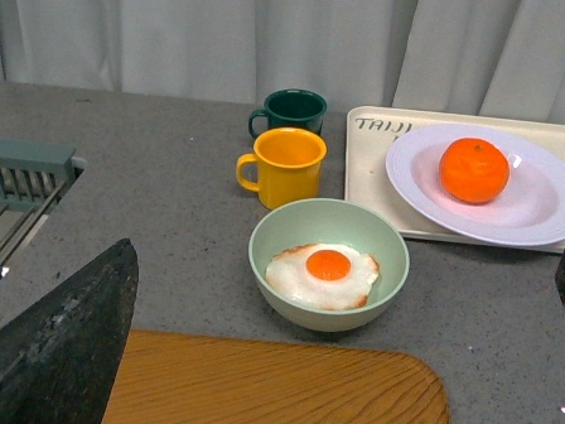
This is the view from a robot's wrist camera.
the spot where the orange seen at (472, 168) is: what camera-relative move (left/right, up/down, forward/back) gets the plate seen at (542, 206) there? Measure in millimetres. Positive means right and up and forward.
(-93, +44, -32)

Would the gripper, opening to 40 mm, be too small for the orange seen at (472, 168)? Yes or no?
Yes.

